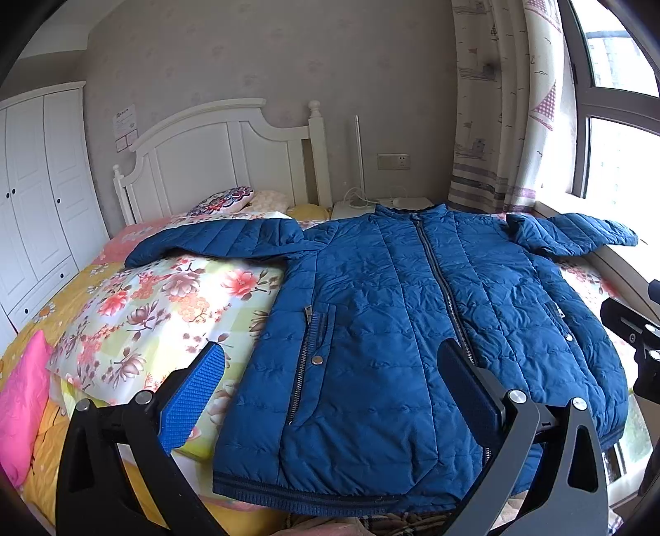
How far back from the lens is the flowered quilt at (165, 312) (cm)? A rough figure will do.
Depth: 36 cm.
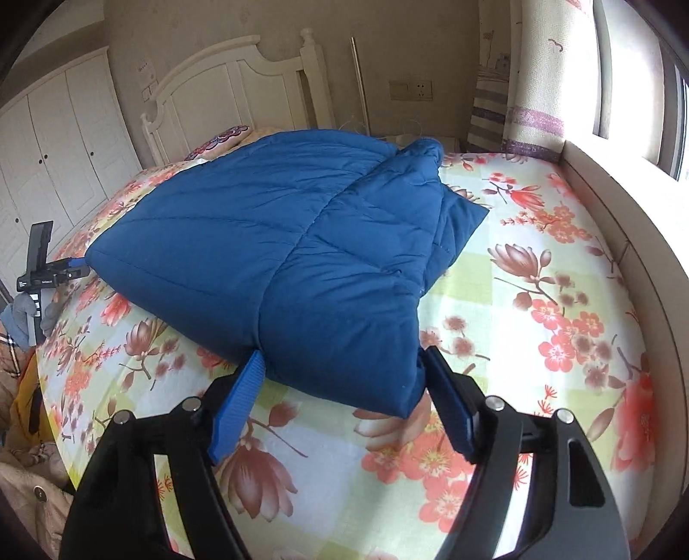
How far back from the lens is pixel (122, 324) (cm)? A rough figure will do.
Depth: 22 cm.
